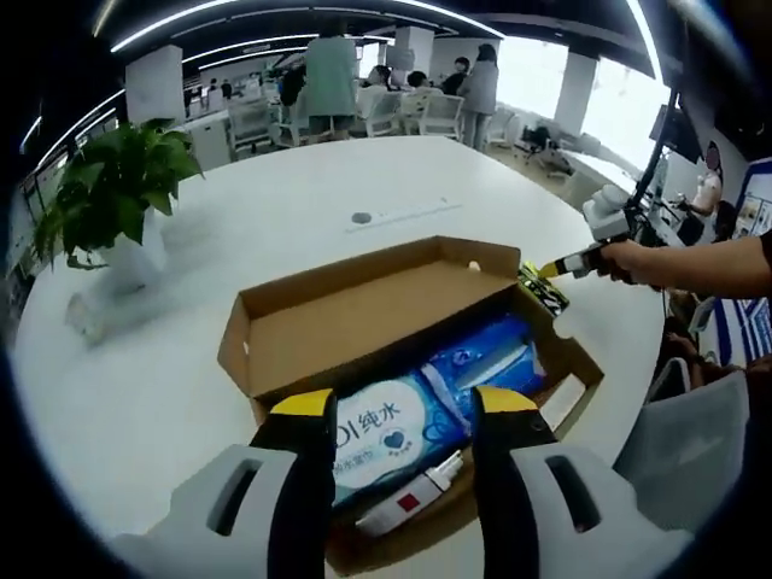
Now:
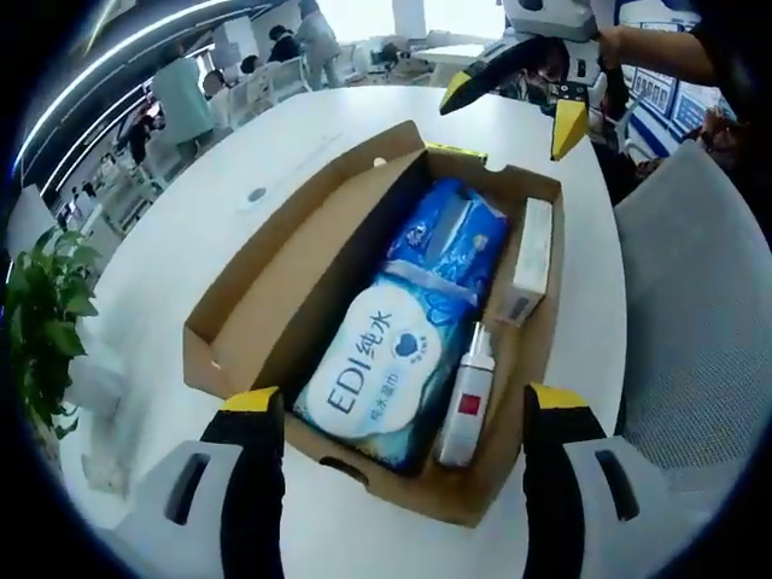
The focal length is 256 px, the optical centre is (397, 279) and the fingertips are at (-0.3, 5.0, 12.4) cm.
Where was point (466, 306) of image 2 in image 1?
[458, 436]
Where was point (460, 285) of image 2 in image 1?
[465, 418]
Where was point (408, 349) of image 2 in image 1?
[393, 443]
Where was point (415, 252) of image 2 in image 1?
[451, 372]
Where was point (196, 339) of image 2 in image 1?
[241, 311]
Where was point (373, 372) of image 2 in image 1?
[358, 441]
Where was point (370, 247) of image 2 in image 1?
[422, 343]
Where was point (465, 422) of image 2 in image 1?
[395, 511]
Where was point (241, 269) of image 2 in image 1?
[318, 282]
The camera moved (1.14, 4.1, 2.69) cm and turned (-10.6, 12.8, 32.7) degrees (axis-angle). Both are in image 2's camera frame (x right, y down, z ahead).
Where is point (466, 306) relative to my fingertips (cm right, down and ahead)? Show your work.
Same point in image 1: (458, 436)
Lens distortion: too large to triangulate
Depth by eye ≈ 19.5 cm
Right of the camera ≈ 5.4 cm
Down from the camera ≈ 2.1 cm
Offset = (right, down, depth) - fingertips = (5.4, 2.1, 19.5) - (-0.3, 5.0, 12.4) = (5.7, -2.9, 7.1) cm
Would the fingertips close on that exact spot? no
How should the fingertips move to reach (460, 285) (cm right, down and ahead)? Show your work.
Same point in image 1: (465, 418)
Lens distortion: too large to triangulate
Depth by eye ≈ 20.0 cm
Right of the camera = (x - centre x) * depth / focal length = (460 - 397) * 20.0 / 256 = 4.9 cm
Down from the camera = (y - centre y) * depth / focal length = (285 - 279) * 20.0 / 256 = 0.5 cm
Offset = (right, down, depth) - fingertips = (4.9, 0.5, 20.0) - (-0.3, 5.0, 12.4) = (5.2, -4.5, 7.6) cm
Would the fingertips close on that exact spot? no
